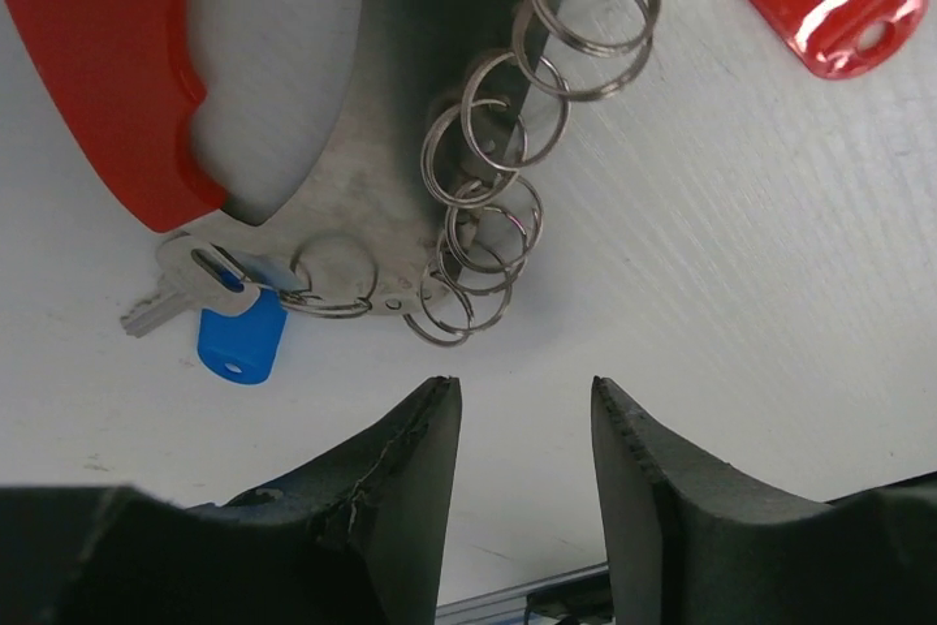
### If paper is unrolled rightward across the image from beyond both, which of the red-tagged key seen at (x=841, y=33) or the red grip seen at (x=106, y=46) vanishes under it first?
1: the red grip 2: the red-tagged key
1

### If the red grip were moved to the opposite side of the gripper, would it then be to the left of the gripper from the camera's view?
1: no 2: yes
1

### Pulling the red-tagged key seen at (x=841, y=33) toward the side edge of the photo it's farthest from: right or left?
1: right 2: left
2

